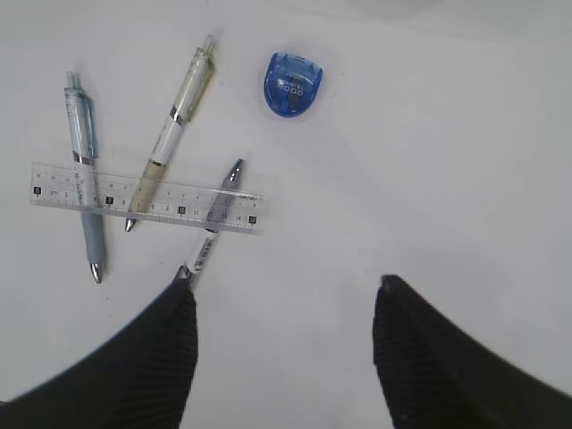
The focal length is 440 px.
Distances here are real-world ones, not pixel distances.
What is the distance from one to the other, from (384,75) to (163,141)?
162 millimetres

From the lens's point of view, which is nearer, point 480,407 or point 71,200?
point 480,407

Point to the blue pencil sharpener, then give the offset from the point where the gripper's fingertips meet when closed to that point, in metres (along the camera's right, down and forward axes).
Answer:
(292,85), offset (0.005, -0.100, 0.169)

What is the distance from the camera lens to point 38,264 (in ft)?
1.071

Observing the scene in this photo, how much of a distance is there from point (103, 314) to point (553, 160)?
347 mm

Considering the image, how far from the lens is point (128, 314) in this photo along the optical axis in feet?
1.087

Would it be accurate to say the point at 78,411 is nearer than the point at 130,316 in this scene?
Yes

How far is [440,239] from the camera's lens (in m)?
0.322

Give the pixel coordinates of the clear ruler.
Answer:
(144, 197)

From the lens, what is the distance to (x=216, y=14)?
11.94 inches

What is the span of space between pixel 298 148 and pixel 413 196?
9.0cm

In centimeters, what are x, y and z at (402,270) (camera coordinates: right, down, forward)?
(8.5, 5.4, 32.6)

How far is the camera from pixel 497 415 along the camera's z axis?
0.061 metres

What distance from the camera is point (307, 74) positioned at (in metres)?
0.291

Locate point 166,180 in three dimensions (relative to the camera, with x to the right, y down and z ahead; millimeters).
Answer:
(-87, -13, 317)

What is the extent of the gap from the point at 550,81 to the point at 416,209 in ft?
0.416

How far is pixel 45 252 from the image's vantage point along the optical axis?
0.325m

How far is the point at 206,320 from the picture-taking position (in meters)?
0.332
